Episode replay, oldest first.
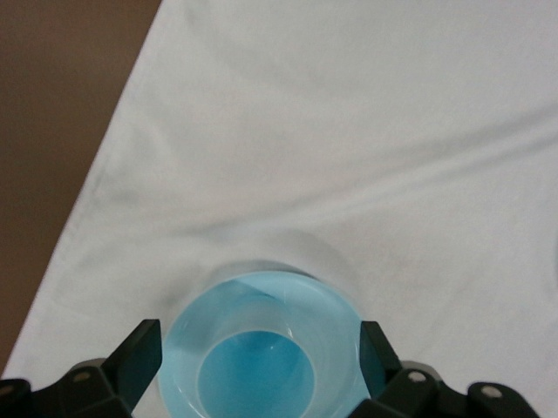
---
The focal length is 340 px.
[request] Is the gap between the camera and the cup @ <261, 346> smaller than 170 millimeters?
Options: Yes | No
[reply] No
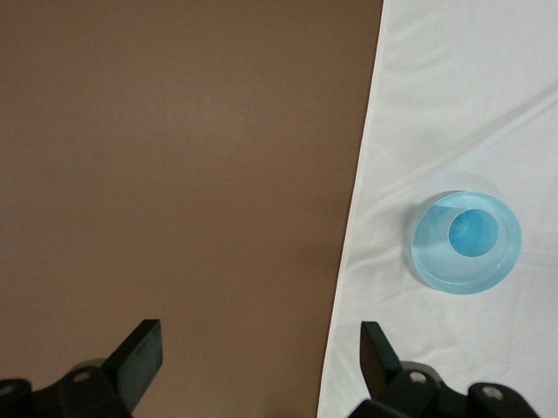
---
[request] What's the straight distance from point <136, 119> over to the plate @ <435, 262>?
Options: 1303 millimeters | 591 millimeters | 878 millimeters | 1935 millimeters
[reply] 591 millimeters
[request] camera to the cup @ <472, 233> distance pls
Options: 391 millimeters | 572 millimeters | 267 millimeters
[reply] 572 millimeters
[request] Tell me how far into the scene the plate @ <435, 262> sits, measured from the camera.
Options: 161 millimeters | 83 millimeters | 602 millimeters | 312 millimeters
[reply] 602 millimeters
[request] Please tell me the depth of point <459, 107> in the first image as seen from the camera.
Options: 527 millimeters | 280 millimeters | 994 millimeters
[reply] 280 millimeters
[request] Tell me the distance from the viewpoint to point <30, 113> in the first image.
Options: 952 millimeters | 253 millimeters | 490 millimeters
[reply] 253 millimeters
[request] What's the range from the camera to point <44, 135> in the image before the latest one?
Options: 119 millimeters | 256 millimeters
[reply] 256 millimeters
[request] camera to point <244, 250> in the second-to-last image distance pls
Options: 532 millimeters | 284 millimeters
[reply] 284 millimeters
